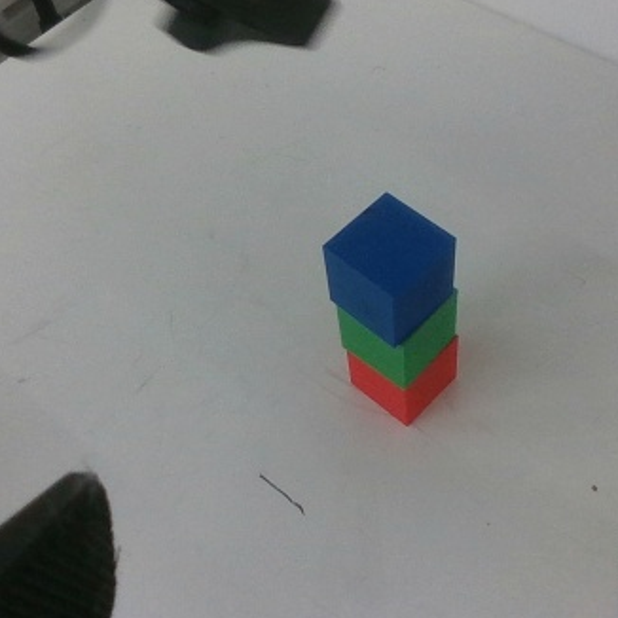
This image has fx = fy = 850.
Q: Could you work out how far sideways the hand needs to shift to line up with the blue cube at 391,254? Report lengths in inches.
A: right by 1
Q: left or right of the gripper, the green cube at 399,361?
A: right
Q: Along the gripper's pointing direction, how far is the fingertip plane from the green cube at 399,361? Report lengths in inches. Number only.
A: 13
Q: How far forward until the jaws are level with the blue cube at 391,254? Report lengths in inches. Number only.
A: 13
